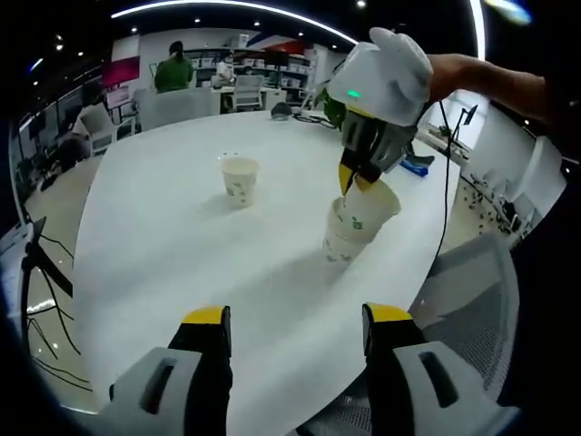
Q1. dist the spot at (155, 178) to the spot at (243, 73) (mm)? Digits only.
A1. 4520

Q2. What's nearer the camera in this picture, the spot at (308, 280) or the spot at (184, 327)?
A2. spot at (184, 327)

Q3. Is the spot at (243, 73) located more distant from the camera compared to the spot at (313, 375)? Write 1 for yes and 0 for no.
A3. 1

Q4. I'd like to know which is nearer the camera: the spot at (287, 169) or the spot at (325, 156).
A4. spot at (287, 169)

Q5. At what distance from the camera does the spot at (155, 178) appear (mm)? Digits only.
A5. 423

